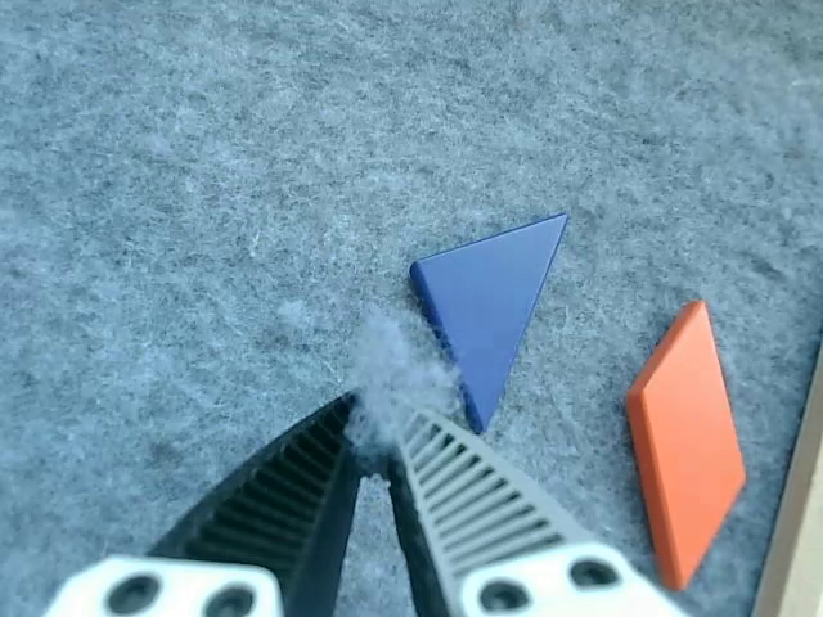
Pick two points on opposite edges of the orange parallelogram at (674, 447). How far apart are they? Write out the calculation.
Real size ≈ 2.7 cm
Edges: (634, 456), (737, 435)
Size in pixels = √((737 - 634)² + (456 - 435)²) = 105 px
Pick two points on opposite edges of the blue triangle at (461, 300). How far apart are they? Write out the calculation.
Real size ≈ 3.1 cm
Edges: (411, 282), (526, 325)
Size in pixels = √((526 - 411)² + (325 - 282)²) = 123 px
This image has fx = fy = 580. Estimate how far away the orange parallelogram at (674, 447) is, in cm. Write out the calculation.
Distance from the camera = focal length · real size / size in pixels = 580 · 2.7 / 105 = 14.9 cm
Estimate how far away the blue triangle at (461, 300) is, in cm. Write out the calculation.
Distance from the camera = focal length · real size / size in pixels = 580 · 3.1 / 123 = 14.6 cm
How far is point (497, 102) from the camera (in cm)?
16.9
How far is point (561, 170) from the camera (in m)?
0.167
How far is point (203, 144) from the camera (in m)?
0.154
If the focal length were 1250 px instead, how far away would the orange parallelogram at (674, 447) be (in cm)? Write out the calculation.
Distance from the camera = focal length · real size / size in pixels = 1250 · 2.7 / 105 = 32.1 cm
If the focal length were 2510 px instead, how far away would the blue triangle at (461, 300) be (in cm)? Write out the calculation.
Distance from the camera = focal length · real size / size in pixels = 2510 · 3.1 / 123 = 63.3 cm
